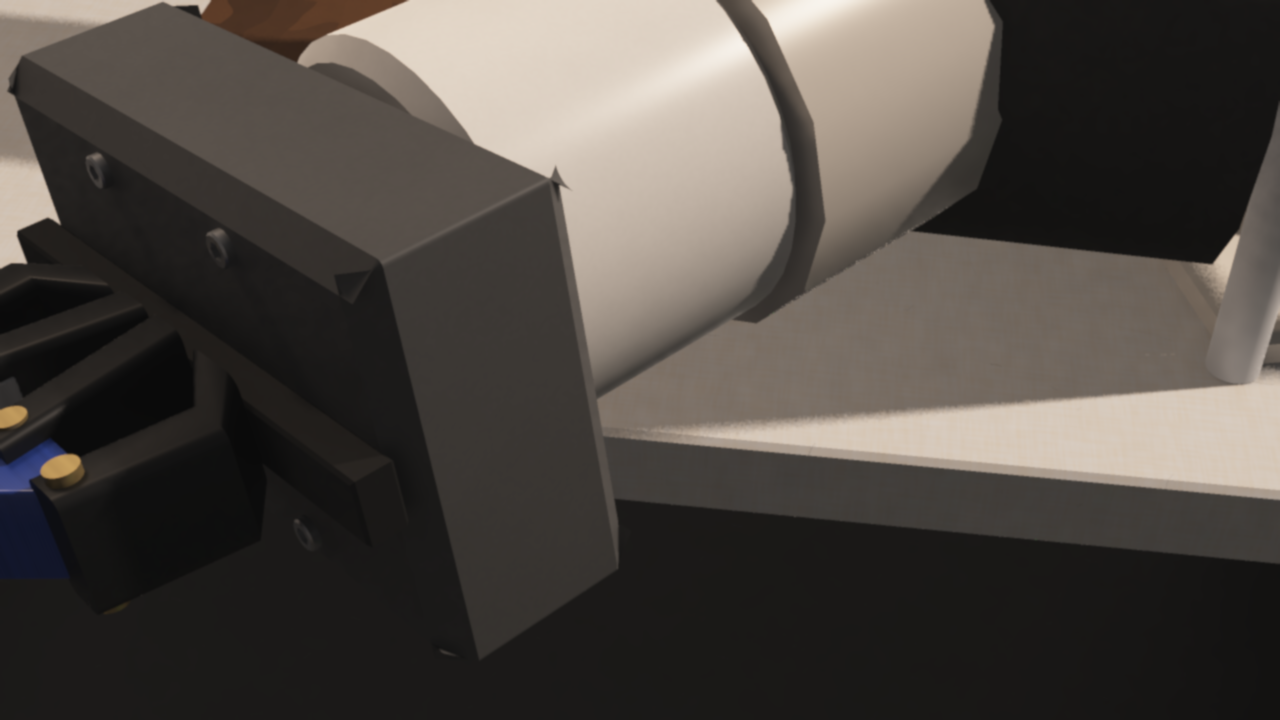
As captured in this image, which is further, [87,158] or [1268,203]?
[1268,203]

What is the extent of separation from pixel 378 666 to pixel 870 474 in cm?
102.3

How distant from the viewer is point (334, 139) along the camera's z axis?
21.3 cm

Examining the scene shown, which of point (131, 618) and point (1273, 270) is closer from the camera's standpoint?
point (1273, 270)

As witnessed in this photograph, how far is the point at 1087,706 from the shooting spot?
144.6cm

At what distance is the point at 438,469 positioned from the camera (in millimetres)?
202

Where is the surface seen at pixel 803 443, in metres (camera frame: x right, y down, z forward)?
(0.049, 0.025, 0.518)

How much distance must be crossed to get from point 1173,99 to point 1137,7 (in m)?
0.016

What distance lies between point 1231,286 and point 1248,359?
0.026 metres

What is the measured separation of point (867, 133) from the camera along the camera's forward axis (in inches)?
9.97

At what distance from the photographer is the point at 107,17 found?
721 millimetres

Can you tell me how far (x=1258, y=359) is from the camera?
53.6 cm

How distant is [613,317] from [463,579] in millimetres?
45

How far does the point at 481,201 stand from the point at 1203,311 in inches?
16.57

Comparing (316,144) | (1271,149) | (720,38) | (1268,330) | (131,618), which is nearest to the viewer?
(316,144)

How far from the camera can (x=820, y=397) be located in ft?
1.754

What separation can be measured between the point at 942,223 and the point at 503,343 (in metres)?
0.123

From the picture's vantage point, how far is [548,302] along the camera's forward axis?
0.204 m

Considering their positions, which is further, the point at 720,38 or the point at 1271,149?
the point at 1271,149

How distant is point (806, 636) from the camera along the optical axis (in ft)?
4.931

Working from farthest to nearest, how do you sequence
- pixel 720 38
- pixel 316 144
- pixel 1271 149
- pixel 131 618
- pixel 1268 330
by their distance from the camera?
pixel 131 618 → pixel 1268 330 → pixel 1271 149 → pixel 720 38 → pixel 316 144

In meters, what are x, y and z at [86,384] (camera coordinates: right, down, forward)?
(-0.068, 0.003, 0.212)

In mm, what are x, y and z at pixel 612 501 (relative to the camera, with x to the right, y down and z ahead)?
(-4, 19, 229)
